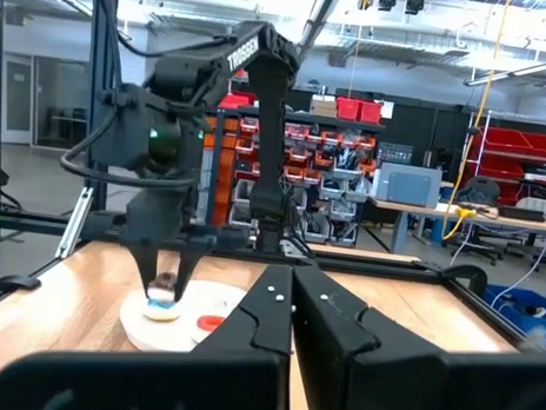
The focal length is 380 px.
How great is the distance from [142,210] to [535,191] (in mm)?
3758

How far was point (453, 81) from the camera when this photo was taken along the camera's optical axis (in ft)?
16.191

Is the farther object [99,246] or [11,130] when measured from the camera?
[11,130]

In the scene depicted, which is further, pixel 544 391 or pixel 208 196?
pixel 208 196

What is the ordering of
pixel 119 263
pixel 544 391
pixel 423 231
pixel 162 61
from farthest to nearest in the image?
1. pixel 423 231
2. pixel 119 263
3. pixel 162 61
4. pixel 544 391

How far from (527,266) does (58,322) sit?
4.366m

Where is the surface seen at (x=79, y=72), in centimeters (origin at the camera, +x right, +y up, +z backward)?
(-241.0, 164.4, -458.9)

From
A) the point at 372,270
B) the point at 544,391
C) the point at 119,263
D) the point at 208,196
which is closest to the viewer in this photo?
the point at 544,391

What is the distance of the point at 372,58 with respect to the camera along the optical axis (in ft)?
16.098

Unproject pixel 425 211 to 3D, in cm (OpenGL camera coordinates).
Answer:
(90.7, -4.0, -232.1)

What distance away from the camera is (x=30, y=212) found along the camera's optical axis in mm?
785

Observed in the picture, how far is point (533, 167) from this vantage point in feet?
12.252

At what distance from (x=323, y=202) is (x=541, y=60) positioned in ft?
13.930

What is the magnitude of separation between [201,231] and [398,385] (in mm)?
368

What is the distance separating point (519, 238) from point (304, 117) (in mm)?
3044

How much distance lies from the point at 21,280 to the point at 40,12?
17.367 ft

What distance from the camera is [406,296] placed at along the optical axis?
0.704 m

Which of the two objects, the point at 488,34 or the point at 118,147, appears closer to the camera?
the point at 118,147

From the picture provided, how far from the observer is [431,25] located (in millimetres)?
4573

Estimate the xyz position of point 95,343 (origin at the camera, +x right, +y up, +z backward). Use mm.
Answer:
(-203, -158, -420)

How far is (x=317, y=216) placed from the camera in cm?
248.8

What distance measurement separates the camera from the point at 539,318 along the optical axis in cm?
239.1

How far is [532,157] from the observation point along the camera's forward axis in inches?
143.93
